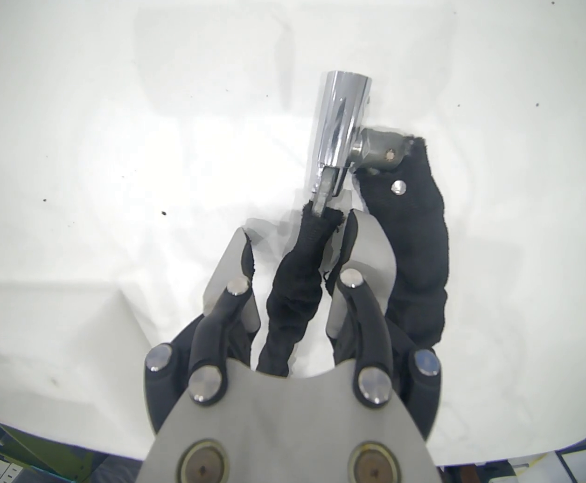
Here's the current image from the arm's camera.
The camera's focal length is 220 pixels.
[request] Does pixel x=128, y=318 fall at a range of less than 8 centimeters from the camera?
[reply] no
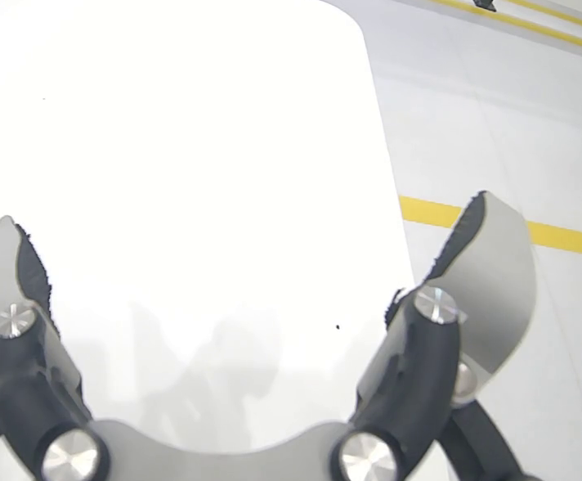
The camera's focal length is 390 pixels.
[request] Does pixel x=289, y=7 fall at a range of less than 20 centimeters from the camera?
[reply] no
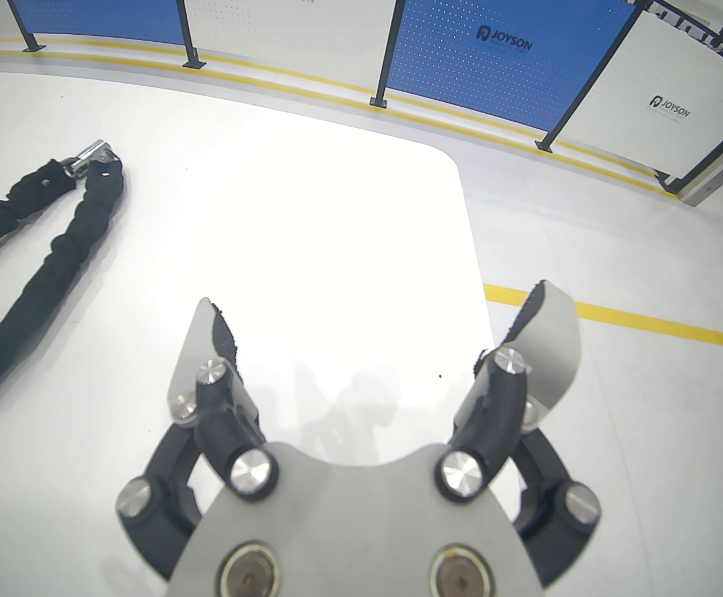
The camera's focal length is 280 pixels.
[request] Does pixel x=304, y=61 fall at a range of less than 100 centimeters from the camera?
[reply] no
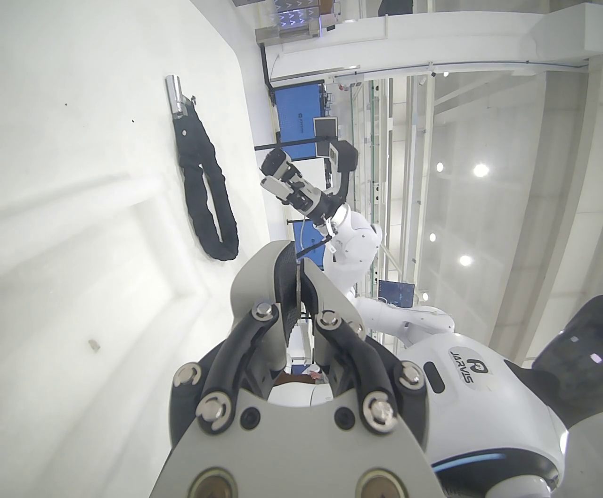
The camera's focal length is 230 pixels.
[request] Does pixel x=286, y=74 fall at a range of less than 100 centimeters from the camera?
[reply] no
